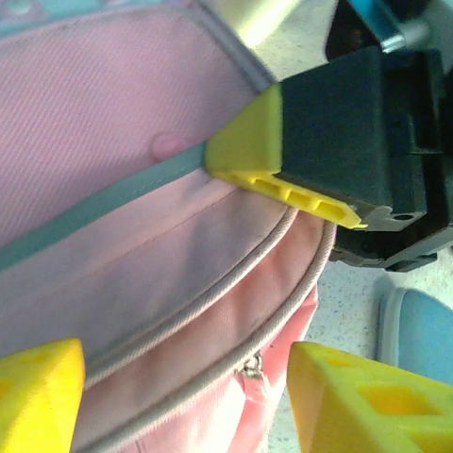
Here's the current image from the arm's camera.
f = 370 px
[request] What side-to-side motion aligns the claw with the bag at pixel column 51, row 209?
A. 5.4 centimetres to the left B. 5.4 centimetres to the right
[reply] A
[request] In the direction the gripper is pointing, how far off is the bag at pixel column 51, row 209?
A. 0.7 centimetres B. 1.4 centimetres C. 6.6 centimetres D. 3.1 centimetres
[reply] C
